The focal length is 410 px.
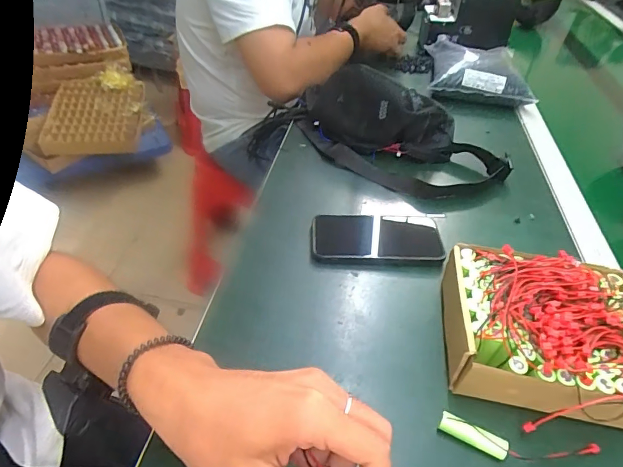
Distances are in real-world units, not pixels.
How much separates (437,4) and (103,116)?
4.085ft

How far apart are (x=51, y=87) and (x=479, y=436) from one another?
2024 millimetres

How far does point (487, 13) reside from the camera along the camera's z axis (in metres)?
0.921

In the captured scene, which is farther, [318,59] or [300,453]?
[318,59]

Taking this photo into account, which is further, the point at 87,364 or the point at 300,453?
the point at 87,364

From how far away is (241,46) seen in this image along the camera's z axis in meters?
0.795

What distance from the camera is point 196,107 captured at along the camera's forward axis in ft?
3.179

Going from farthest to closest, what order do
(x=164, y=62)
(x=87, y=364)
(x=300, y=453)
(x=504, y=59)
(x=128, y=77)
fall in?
(x=164, y=62)
(x=128, y=77)
(x=504, y=59)
(x=87, y=364)
(x=300, y=453)

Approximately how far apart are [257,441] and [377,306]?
0.716 feet

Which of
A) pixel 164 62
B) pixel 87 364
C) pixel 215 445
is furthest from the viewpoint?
pixel 164 62

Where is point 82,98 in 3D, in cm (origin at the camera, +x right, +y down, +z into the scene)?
(-89.9, -53.1, 161.4)

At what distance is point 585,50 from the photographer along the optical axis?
1466 mm

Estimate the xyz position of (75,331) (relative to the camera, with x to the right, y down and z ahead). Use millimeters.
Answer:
(-183, 76, 318)

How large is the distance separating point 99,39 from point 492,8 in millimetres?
1684

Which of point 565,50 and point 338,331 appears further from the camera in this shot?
point 565,50

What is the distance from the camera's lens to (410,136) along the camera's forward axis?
59.9 centimetres

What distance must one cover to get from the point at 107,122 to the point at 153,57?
3.542 feet

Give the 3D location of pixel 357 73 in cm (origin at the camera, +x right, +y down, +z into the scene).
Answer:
(6.8, -23.8, 61.1)

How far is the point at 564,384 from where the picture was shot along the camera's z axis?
12.07 inches

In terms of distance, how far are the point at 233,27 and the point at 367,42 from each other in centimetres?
33.7

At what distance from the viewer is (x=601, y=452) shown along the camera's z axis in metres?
0.317

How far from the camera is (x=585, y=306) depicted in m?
0.338

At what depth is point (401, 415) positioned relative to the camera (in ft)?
1.091
